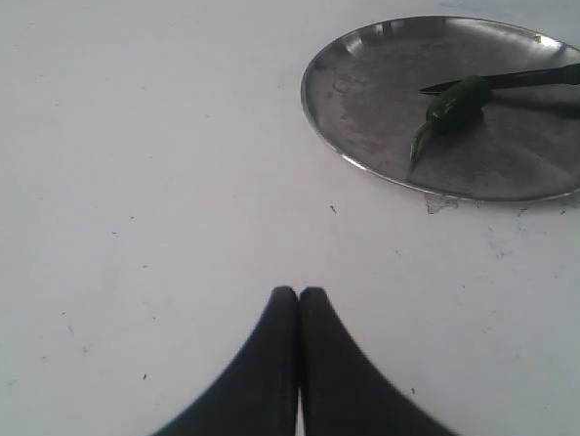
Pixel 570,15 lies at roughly 52 cm from the camera.
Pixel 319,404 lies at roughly 7 cm from the camera.
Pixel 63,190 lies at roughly 33 cm from the camera.
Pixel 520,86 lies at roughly 40 cm from the camera.
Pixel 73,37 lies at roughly 51 cm from the camera.
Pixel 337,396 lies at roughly 7 cm from the camera.
